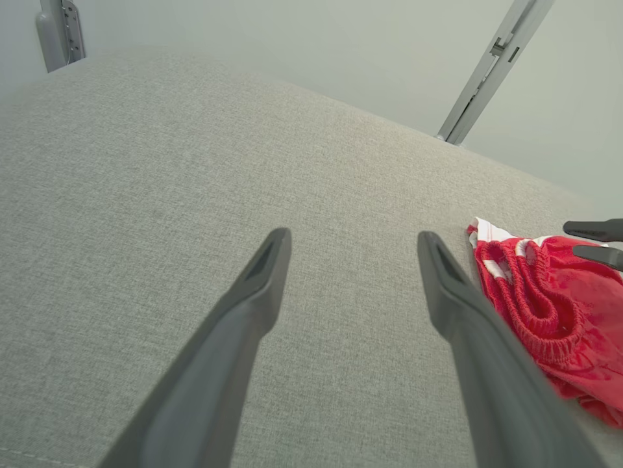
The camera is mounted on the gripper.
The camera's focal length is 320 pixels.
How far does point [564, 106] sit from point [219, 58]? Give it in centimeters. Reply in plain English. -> The estimated distance from point [564, 106] to point [219, 58] is 80.7 cm.
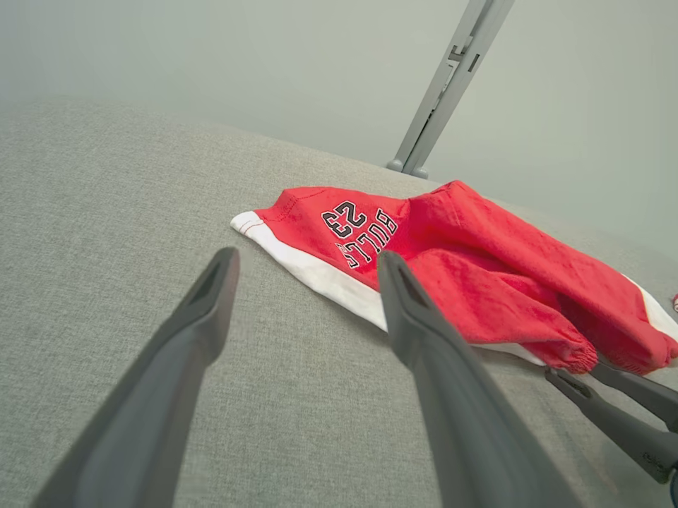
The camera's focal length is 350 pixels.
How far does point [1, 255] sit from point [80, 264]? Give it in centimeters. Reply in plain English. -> The estimated distance from point [1, 255] to point [80, 264] is 5.1 cm.
